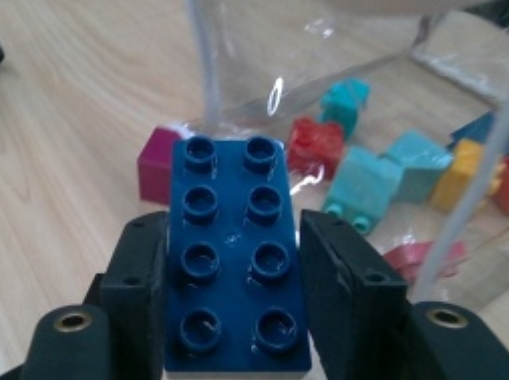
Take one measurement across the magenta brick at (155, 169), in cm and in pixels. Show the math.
Real size: about 4.3 cm
Edges: (147, 199), (167, 127)
Size in the image = sqrt((167 - 147)^2 + (199 - 127)^2) = 75 px
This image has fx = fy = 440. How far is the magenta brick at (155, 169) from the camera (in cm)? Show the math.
Depth = focal length * real size / size in the image = 440 * 4.3 / 75 = 25.2 cm
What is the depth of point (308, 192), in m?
0.268
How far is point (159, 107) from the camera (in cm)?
31.9
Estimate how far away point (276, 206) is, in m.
0.111
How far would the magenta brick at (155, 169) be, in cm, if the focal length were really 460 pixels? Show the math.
Depth = focal length * real size / size in the image = 460 * 4.3 / 75 = 26.4 cm
